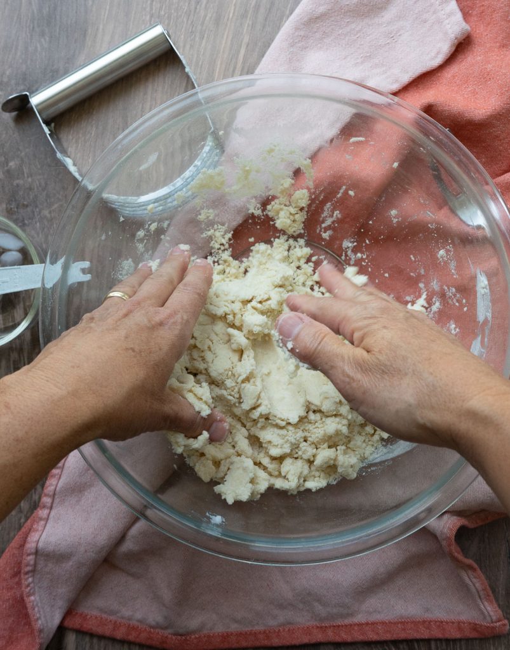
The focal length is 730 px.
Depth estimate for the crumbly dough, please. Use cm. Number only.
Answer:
49.9
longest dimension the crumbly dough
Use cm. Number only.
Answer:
18.0
